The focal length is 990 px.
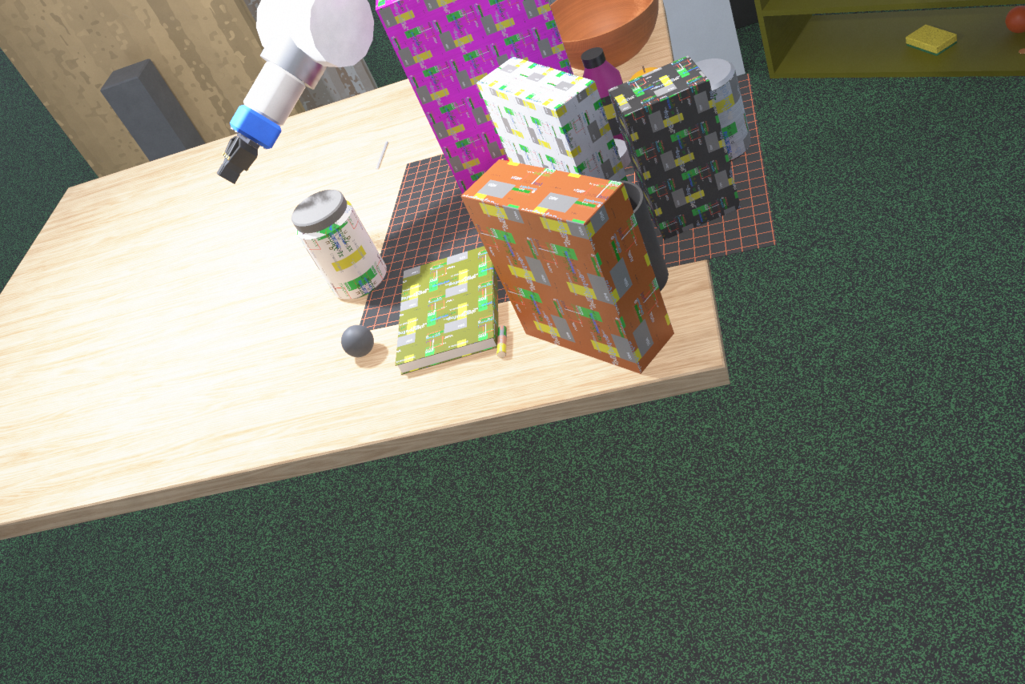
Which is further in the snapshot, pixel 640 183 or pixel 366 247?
pixel 366 247

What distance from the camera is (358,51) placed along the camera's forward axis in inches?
48.49

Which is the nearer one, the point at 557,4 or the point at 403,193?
the point at 403,193

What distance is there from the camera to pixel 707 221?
115.6cm

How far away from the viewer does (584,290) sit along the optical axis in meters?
0.97

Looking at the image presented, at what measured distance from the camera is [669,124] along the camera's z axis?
1.07 m

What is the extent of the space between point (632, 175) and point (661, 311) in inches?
12.65

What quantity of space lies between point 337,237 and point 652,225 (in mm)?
404

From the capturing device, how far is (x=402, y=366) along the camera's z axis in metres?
1.15

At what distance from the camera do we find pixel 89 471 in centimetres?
123.4

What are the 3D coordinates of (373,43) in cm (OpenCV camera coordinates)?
(-56.8, -121.9, 403.1)

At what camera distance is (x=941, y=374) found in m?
1.89

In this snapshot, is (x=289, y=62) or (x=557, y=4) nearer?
(x=289, y=62)

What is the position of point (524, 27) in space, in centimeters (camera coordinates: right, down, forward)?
(1.4, -38.7, 121.3)

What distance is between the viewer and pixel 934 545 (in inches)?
64.75

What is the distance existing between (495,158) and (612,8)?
40.5 cm

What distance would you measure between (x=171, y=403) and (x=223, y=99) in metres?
1.72
